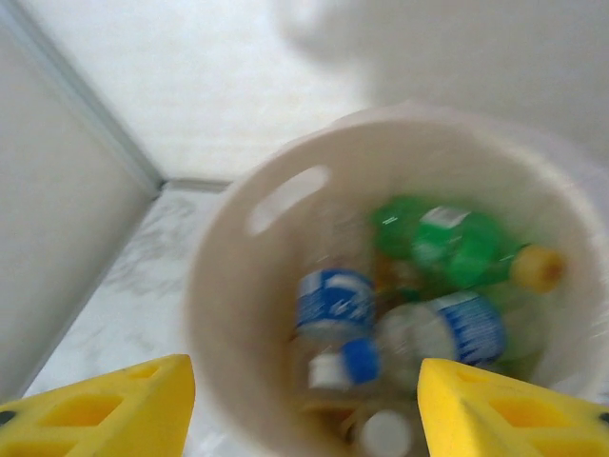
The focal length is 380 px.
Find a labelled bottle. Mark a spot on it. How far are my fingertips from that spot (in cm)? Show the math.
Where the fingertips would meet: at (306, 376), depth ≈ 9.3 cm
Labelled bottle: at (335, 313), depth ≈ 29.6 cm
Ahead = object depth − fingertip depth = 29.6 − 9.3 = 20.3 cm
Right of the fingertips ≈ 2.4 cm
Down from the fingertips ≈ 2.9 cm
Total distance = √(ahead² + right² + down²) = √(20.3² + 2.4² + 2.9²) = 20.6 cm
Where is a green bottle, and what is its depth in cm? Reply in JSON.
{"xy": [458, 245], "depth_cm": 27.8}
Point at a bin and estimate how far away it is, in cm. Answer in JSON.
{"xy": [523, 175], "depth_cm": 25.6}
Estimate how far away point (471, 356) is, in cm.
26.6
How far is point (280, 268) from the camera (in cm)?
37.7
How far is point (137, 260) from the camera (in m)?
0.74
